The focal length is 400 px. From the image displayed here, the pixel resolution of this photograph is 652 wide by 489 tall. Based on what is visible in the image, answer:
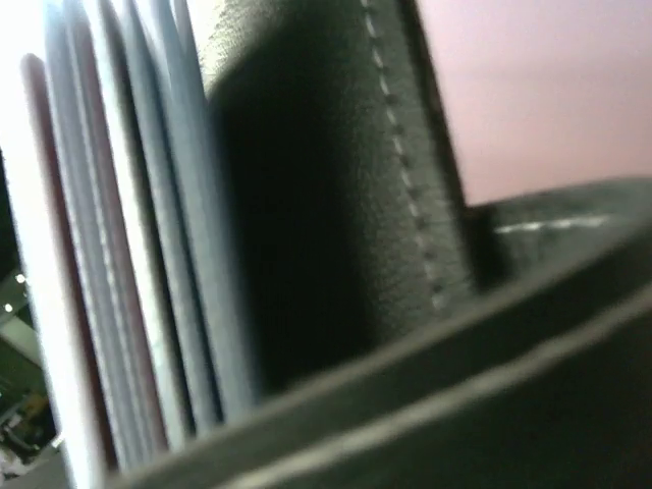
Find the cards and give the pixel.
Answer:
[102,255]

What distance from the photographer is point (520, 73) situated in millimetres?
550

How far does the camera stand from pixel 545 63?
0.535 meters

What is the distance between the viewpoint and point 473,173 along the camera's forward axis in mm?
635
